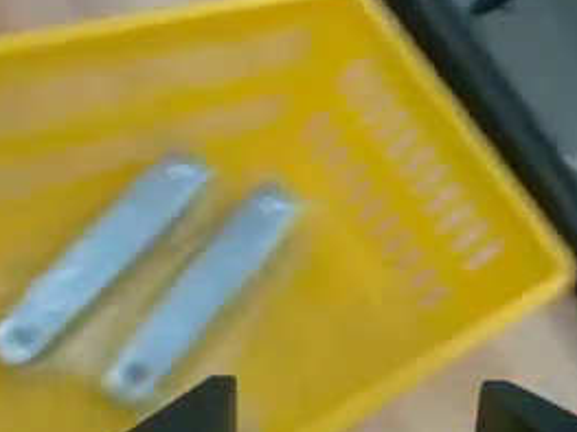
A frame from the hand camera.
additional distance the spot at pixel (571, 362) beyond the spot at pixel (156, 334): 5.9 centimeters.
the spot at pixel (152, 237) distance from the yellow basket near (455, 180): 9.0 centimeters.
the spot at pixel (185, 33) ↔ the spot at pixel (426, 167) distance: 8.0 centimeters.
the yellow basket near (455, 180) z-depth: 21.1 centimeters.
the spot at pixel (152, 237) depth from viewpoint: 20.5 centimeters.
